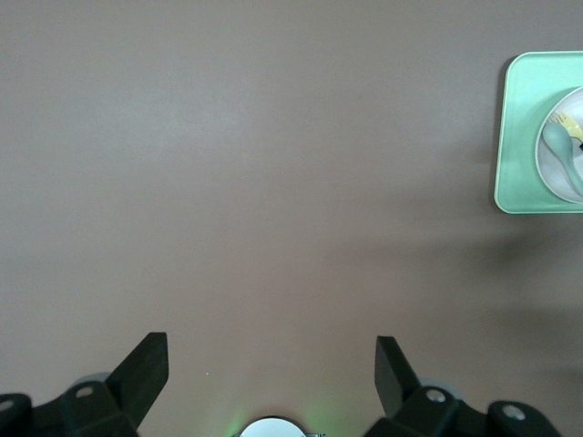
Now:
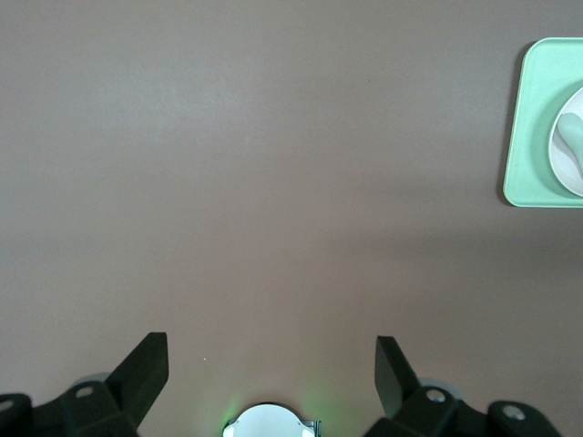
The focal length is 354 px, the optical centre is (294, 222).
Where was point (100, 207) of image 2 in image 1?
[103, 225]
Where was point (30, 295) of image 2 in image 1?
[34, 314]
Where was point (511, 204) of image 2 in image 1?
[503, 211]
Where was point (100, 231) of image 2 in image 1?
[103, 249]
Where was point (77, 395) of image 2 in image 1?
on the gripper
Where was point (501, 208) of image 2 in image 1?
[494, 215]
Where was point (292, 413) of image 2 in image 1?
[296, 427]
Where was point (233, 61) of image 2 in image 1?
[229, 82]
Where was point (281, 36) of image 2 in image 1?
[275, 58]
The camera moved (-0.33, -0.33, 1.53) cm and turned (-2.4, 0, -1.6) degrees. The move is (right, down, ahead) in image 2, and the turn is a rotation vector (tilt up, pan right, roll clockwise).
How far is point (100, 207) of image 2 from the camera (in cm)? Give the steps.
Match in image 1: (103, 225)
Lens distortion: small
With the camera's turn undone = (103, 225) rotated by (2.4, 0, 1.6) degrees = (103, 205)
Parallax in x = 103 - 100 = 3 px, too small to triangulate
Estimated depth ~ 63.3 cm
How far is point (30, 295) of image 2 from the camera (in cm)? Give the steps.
Match in image 1: (34, 314)
Lens distortion: small
With the camera's turn undone = (34, 314) rotated by (2.4, 0, 1.6) degrees = (34, 291)
Parallax in x = 34 - 30 = 4 px, too small to triangulate
Estimated depth ~ 67.8 cm
